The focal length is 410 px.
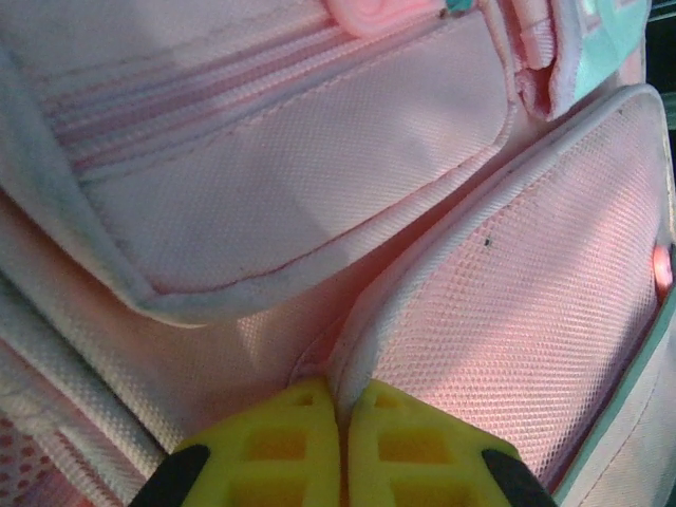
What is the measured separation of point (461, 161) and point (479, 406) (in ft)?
0.22

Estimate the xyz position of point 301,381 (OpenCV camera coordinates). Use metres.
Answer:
(-0.008, 0.027, 0.086)

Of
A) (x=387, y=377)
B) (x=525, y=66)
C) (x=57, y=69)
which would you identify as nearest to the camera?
(x=57, y=69)

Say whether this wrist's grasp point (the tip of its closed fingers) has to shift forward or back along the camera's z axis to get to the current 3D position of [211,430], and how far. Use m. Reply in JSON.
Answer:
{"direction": "back", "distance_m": 0.025}

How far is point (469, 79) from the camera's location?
111 millimetres

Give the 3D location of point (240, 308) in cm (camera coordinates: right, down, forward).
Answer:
(-1.8, 1.0, 7.5)

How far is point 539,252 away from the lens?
0.12 meters

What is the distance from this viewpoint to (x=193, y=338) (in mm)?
81

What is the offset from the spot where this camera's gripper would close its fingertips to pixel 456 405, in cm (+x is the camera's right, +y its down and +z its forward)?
(2.9, 0.5, 1.2)

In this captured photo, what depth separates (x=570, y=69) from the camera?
122 millimetres

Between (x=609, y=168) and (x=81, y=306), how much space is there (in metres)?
0.16

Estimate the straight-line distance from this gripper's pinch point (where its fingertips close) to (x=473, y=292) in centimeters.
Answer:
4.4

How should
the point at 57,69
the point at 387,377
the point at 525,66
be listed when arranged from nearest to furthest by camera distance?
the point at 57,69 → the point at 387,377 → the point at 525,66

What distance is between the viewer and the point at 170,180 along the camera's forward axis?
0.07 meters

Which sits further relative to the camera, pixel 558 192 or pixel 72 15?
pixel 558 192

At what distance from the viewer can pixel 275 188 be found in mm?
78

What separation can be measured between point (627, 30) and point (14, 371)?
0.19 metres

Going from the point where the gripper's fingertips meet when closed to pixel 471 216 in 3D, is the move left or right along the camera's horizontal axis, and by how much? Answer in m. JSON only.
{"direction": "right", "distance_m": 0.033}

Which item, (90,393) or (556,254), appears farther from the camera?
(556,254)

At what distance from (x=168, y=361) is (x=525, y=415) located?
0.344ft

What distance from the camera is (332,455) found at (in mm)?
62

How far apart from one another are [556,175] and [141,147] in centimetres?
11.6

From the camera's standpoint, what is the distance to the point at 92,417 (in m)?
0.07

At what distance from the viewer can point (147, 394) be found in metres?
0.07

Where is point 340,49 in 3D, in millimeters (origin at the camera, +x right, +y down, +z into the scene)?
(1, -44, 88)

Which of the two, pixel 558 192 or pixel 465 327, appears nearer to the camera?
pixel 465 327

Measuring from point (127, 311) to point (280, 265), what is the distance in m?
0.03
